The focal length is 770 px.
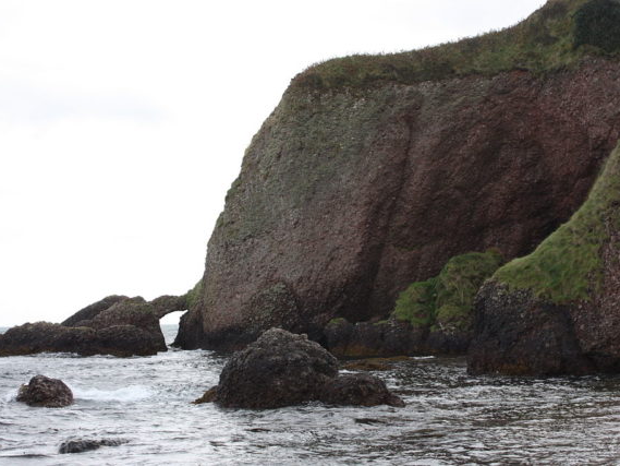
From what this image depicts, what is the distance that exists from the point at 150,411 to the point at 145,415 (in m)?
0.60

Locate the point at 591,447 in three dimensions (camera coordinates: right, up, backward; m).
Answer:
(4.08, -3.11, -11.22)

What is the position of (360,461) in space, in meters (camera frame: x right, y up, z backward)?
(0.73, -3.32, -11.29)

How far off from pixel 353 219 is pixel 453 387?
2172cm

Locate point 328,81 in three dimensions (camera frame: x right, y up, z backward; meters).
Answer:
(1.12, 9.12, -46.56)

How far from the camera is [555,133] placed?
131ft

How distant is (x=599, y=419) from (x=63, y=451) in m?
9.37

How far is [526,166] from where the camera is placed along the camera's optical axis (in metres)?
40.6

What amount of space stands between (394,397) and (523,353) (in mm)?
6913

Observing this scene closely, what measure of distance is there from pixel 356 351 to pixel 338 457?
79.4 ft

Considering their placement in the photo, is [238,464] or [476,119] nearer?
[238,464]

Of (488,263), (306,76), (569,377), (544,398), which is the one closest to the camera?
(544,398)

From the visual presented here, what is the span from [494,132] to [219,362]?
1898cm

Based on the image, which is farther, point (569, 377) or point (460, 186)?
point (460, 186)

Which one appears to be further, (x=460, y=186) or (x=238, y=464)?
(x=460, y=186)

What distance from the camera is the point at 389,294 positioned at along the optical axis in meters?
41.1

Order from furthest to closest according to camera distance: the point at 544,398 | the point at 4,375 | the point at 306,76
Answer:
1. the point at 306,76
2. the point at 4,375
3. the point at 544,398

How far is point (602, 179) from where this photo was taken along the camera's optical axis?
81.3 ft

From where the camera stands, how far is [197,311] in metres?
48.4

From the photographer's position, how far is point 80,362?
37.0 meters

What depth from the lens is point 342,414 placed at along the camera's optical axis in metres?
16.0

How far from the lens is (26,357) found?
42.9 m

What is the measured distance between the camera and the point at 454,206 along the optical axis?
1626 inches
